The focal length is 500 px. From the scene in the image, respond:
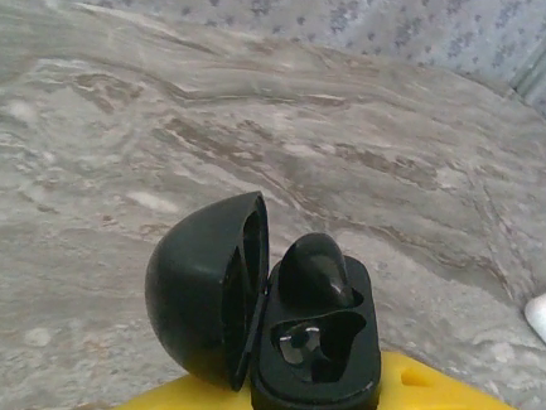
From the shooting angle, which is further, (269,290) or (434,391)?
(269,290)

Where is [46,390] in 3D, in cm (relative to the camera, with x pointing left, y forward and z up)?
(10.2, 22.9, -8.4)

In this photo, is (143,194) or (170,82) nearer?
(143,194)

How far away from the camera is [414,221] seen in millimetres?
429

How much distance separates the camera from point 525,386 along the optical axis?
0.340m

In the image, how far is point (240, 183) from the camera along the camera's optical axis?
0.378 m

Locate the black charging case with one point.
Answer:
[360,333]

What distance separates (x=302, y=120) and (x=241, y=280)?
40.7cm

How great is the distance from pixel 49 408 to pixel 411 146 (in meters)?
0.417

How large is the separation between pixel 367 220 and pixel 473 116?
34.1 centimetres

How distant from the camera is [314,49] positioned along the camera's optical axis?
602 millimetres

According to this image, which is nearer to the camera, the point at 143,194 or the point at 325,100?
the point at 143,194

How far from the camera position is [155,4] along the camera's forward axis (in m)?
0.530

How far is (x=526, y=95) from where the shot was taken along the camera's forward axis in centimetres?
86.7

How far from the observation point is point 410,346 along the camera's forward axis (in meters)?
0.326

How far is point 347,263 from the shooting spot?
0.332 feet

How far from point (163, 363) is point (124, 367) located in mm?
19

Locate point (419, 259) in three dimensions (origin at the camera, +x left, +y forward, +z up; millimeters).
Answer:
(-119, 394, -44)
